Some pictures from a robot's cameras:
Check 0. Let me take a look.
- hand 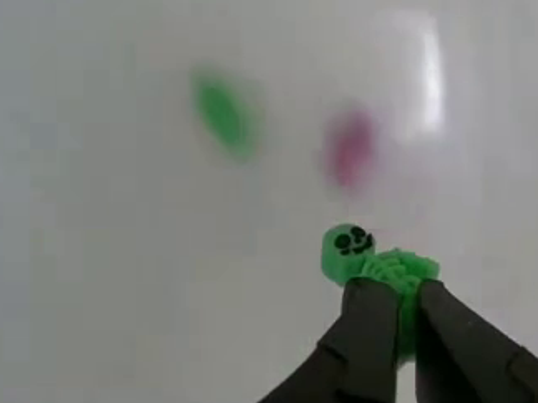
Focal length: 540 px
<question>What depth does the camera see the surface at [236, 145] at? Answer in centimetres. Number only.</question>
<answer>24.4</answer>
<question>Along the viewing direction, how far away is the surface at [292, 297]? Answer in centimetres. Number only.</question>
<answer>25.5</answer>
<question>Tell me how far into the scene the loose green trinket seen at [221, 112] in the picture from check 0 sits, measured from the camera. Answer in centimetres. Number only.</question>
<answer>24.0</answer>
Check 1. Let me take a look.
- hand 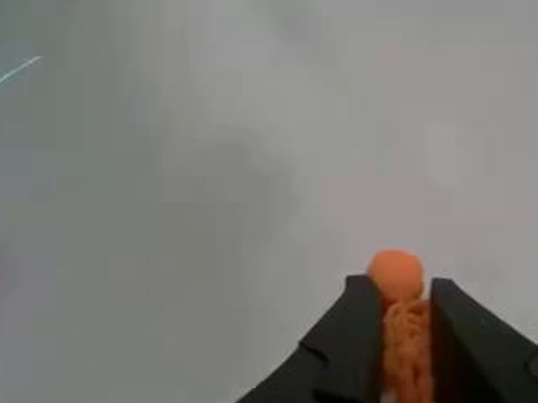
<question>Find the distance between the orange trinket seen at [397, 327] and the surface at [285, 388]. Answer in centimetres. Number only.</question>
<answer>4.0</answer>
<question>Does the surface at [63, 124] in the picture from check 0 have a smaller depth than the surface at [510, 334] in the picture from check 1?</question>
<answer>No.</answer>
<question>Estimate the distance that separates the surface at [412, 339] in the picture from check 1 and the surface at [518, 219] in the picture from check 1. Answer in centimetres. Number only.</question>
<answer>4.7</answer>
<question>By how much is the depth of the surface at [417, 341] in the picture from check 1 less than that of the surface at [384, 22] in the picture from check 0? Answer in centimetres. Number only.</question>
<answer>13.3</answer>
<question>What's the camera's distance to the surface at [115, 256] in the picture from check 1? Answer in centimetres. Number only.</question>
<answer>14.8</answer>
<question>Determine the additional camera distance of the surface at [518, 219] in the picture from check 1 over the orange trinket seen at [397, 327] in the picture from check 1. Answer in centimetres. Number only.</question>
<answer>2.5</answer>
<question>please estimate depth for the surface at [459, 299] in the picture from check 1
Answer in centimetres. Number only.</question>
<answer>9.1</answer>
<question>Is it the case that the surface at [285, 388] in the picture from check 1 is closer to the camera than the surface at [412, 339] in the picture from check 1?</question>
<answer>Yes.</answer>
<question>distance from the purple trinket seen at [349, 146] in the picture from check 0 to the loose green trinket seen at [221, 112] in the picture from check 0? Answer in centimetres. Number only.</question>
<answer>5.8</answer>
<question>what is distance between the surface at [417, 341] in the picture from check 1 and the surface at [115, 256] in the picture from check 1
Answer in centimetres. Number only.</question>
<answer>8.5</answer>
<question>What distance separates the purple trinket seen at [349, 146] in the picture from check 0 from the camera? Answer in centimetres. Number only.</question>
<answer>23.9</answer>
